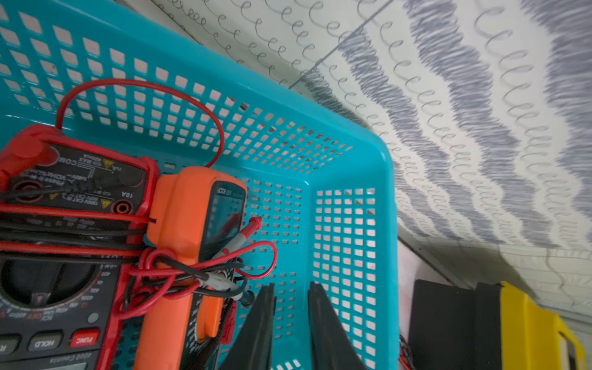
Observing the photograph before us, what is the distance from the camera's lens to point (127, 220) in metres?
0.131

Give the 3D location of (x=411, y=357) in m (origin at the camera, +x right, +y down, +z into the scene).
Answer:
(0.209, 0.289, 0.362)

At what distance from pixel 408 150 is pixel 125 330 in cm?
32.3

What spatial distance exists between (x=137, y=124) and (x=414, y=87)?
234mm

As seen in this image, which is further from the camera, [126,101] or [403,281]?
[403,281]

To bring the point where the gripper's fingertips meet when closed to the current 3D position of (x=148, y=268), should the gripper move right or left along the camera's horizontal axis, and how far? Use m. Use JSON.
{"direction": "left", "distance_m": 0.082}

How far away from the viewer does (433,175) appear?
27.5 centimetres

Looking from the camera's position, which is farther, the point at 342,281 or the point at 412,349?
the point at 412,349

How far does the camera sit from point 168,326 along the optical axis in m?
0.121

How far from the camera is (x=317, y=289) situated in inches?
3.44

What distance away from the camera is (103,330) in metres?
0.122

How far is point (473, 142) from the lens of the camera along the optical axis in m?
0.211

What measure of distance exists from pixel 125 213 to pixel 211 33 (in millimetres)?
188

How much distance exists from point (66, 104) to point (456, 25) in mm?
258

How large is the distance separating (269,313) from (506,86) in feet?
0.735

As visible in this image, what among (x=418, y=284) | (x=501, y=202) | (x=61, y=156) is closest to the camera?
(x=61, y=156)

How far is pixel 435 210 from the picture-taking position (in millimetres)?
340

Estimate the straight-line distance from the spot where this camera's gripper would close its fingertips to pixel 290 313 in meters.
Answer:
0.184

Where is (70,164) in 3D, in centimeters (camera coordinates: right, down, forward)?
(-12.3, -0.8, 11.5)

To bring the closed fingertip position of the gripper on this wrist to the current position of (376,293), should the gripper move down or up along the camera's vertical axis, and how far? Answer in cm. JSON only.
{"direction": "down", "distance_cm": 5.6}

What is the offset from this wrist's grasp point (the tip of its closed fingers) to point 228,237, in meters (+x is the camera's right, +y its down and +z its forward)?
(-0.048, -0.011, 0.060)

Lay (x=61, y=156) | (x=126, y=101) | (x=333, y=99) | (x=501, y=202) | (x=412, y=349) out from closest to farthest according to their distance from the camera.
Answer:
(x=61, y=156) < (x=126, y=101) < (x=333, y=99) < (x=501, y=202) < (x=412, y=349)

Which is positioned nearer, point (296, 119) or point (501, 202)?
point (296, 119)

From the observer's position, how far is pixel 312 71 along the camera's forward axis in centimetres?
21.4

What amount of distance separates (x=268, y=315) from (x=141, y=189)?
0.115 meters

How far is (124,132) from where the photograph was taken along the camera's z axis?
6.59 inches

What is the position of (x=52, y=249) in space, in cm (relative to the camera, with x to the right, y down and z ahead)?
(-12.0, 3.3, 10.4)
